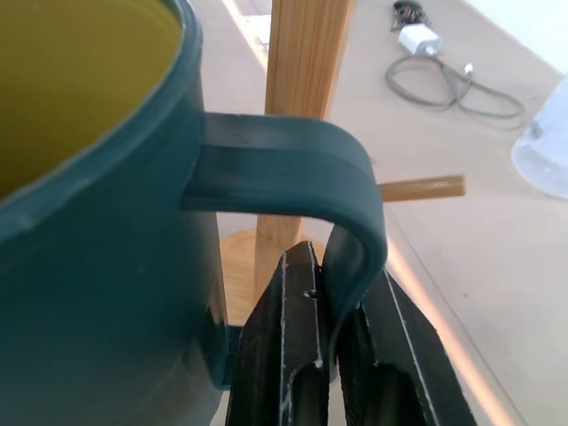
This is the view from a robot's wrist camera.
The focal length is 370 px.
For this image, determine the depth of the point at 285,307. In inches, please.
Maybe 2.6 in.
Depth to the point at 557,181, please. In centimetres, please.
Roughly 36.1 cm from the viewpoint.
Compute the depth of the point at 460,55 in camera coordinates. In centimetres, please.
It's about 51.2 cm away.
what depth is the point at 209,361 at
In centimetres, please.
That's 8.9 cm.
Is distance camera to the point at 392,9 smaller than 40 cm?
No
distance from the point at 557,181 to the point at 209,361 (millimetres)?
It comes to 401 mm.
